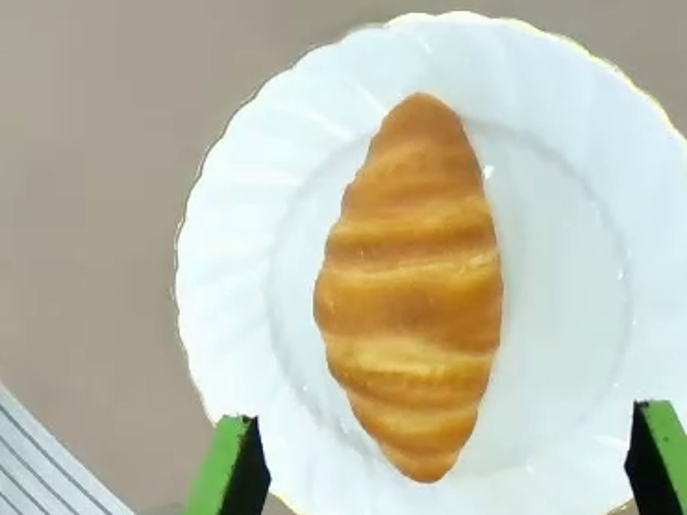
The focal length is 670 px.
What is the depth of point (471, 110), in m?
0.245
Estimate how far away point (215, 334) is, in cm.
27.0
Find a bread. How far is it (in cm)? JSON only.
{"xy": [412, 284], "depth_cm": 21.9}
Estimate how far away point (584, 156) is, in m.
0.241
